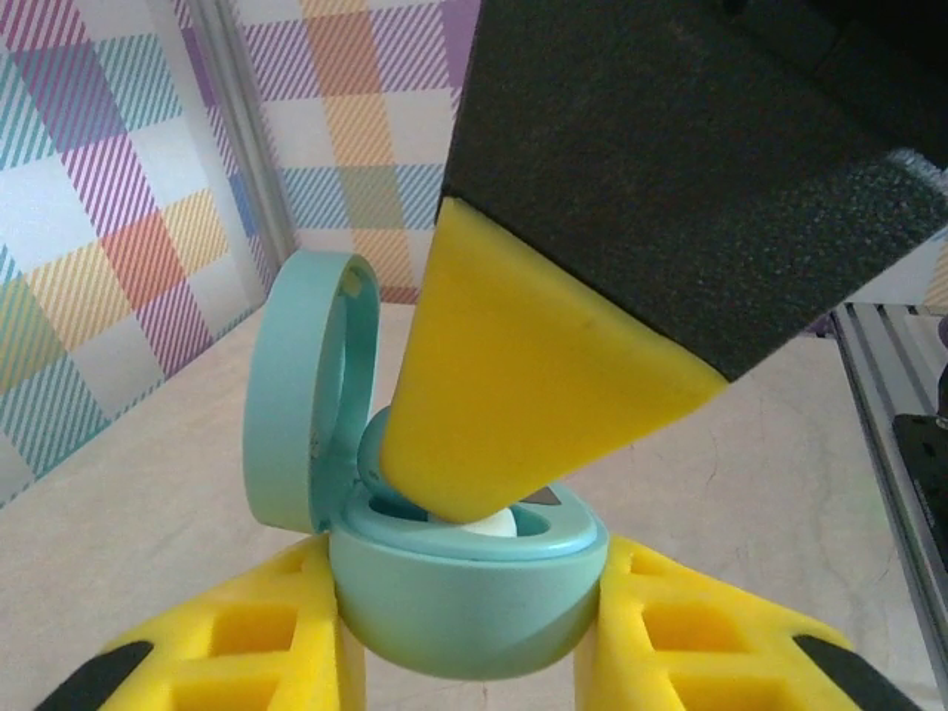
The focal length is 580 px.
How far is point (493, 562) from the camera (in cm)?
6.4
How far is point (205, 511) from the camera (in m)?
0.483
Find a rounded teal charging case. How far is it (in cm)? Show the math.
Pixel: (446, 600)
Edge pixels: (258, 336), (553, 662)
Apparent span = √((553 - 258)² + (662 - 336)²) = 440 px
Physical span ≈ 5.1 cm
Distance = focal length · physical span / apparent span = 580 · 5.1 / 440 = 6.7 cm
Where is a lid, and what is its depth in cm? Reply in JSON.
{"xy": [317, 339], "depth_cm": 6.4}
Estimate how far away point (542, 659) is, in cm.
6.8
